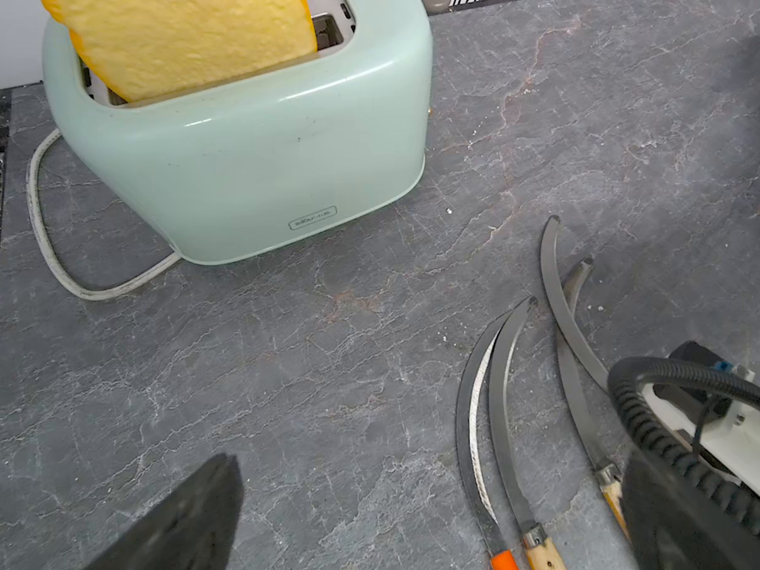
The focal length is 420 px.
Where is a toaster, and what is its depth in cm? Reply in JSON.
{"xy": [249, 162], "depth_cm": 25.2}
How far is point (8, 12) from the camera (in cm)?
38.5
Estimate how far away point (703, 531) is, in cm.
6.9
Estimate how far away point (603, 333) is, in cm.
35.8
